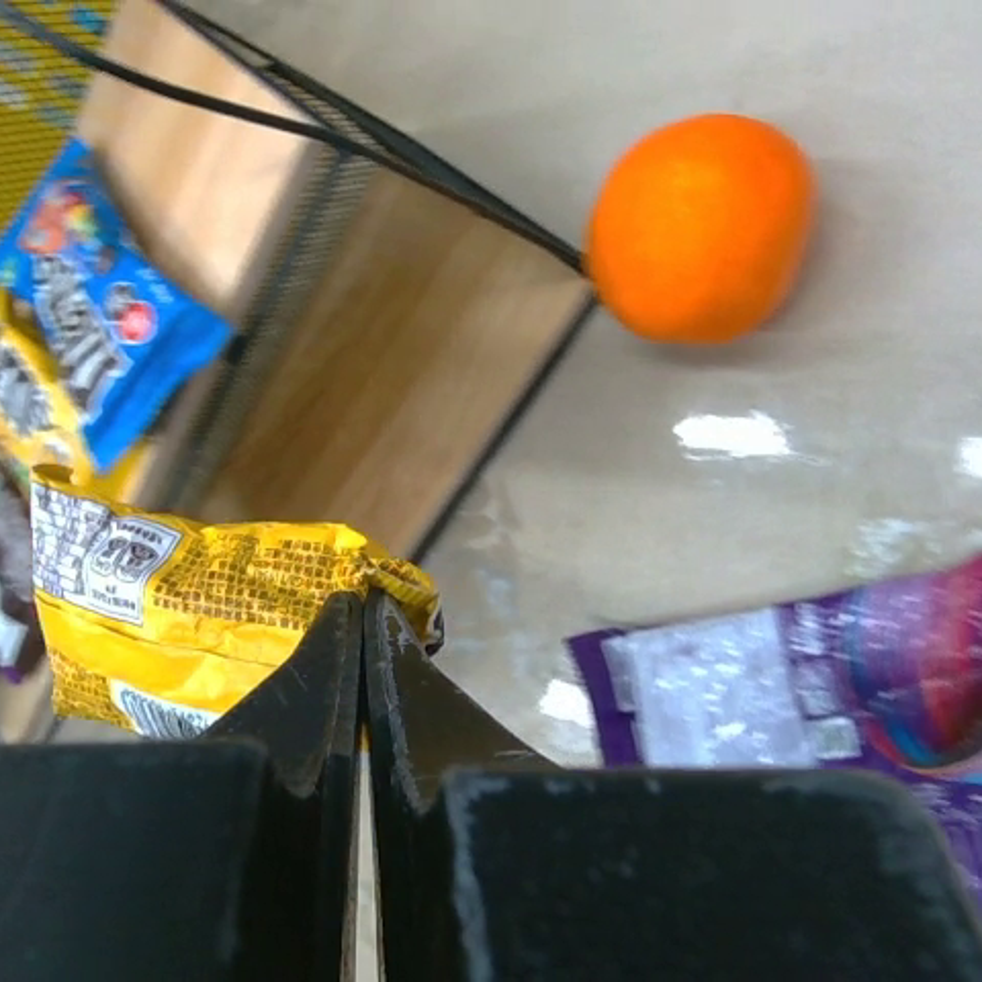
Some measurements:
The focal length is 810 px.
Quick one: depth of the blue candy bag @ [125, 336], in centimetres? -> 24.8 cm
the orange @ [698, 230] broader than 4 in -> No
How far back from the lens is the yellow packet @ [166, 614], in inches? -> 6.3 in
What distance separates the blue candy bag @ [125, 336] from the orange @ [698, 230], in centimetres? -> 18.2 cm
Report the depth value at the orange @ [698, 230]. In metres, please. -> 0.251 m
